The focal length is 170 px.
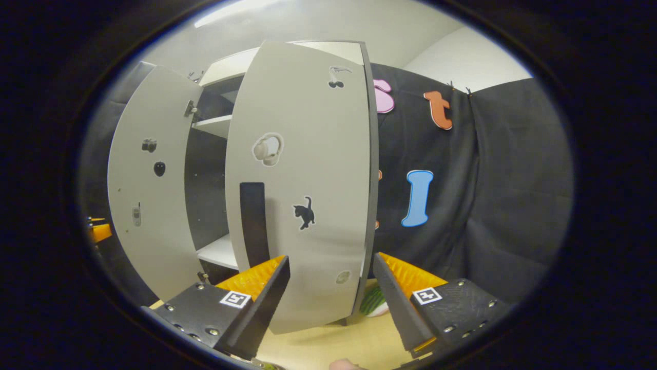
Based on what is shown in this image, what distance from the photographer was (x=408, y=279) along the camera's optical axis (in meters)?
0.09

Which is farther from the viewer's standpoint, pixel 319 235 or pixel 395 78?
pixel 395 78

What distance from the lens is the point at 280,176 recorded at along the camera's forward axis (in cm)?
29.3

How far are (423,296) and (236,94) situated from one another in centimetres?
69.2

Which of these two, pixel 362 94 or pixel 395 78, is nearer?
pixel 362 94

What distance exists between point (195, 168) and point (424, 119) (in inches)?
38.33

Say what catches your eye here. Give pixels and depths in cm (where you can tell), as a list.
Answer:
- black cat (305, 212): 30.9 cm
- dark vertical handle (254, 221)

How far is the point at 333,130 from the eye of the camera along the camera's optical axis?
11.78 inches

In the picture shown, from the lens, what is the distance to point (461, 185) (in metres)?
0.69

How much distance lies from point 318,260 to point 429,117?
0.86 m

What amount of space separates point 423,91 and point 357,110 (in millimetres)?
701

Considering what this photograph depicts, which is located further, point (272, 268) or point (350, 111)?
point (350, 111)

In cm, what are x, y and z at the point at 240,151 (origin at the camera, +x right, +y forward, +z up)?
(-16.6, 27.1, 8.0)

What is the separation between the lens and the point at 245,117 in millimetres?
264

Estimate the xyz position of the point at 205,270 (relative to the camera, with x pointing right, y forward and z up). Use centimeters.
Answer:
(-40.9, 36.1, -30.2)

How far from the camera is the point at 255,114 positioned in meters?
0.27

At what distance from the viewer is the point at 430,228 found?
0.73 metres

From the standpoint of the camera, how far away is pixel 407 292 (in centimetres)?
7.6
